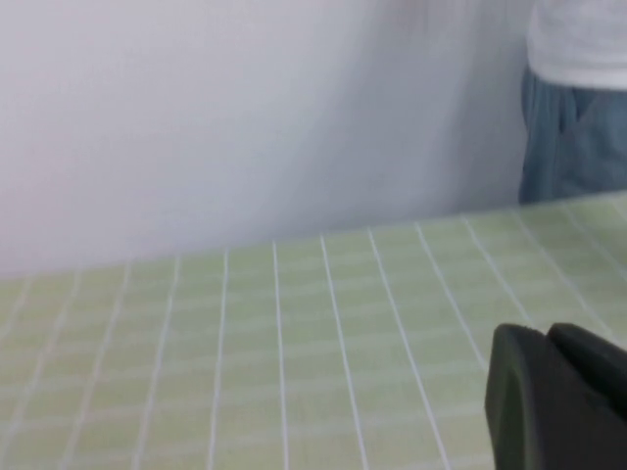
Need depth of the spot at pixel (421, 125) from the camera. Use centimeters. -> 76.9 cm
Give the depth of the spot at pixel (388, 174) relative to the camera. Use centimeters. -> 80.0 cm
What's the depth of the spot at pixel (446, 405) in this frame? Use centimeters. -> 40.1 cm
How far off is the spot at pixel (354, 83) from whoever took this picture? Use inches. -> 28.6 in
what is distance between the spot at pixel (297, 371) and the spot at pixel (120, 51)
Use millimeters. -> 427 mm
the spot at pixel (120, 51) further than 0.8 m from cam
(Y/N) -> N
